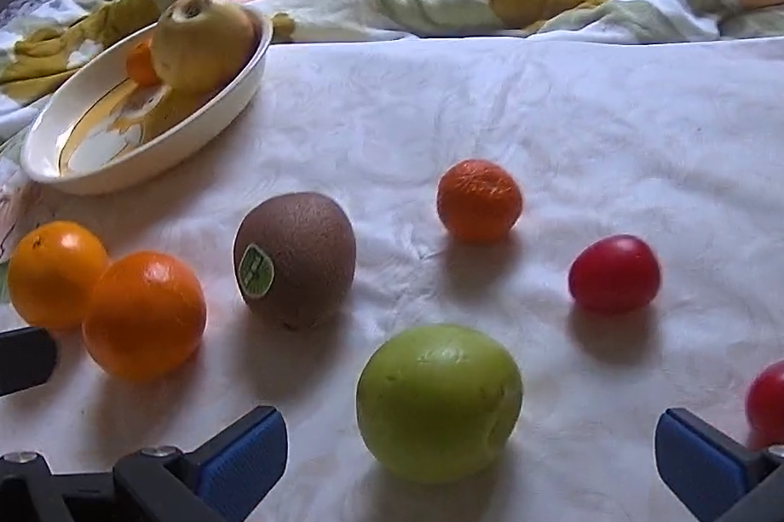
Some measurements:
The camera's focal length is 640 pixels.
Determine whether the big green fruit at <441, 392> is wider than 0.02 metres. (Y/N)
Y
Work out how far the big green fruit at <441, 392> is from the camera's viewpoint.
17.7 centimetres
